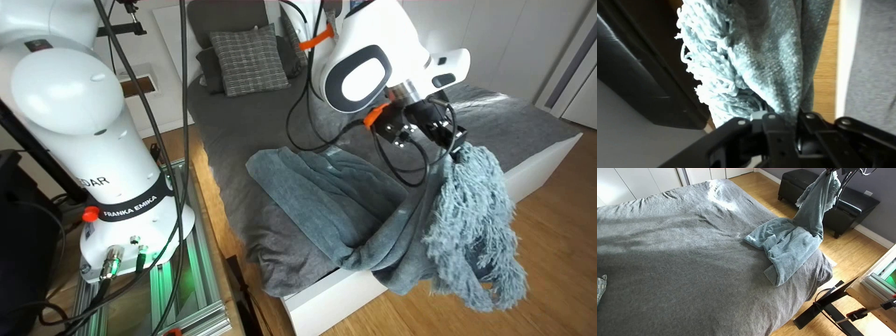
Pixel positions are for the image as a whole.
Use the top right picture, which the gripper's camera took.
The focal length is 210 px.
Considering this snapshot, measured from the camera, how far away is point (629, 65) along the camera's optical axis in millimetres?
1003

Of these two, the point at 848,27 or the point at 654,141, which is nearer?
the point at 848,27

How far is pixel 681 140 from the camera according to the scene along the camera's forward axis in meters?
1.750

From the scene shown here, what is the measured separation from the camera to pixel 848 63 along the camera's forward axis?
69.1 centimetres

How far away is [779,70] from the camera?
0.484 feet

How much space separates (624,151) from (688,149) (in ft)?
4.743

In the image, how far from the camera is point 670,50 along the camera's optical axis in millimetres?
1110

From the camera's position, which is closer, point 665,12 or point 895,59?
point 895,59

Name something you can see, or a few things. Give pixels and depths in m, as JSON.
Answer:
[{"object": "blanket", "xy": [771, 59], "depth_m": 0.150}]

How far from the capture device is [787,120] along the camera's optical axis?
0.453 feet

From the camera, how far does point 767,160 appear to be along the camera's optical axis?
92 millimetres

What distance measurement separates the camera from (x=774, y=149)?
0.091 meters

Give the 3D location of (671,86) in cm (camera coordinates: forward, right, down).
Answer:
(113.2, -39.9, 1.6)

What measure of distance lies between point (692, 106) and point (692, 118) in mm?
94

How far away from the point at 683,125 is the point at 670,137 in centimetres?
27.2

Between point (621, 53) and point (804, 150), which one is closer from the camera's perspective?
point (804, 150)

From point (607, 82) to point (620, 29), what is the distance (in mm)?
509

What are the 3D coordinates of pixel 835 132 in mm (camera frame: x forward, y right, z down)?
(104, 43, 24)
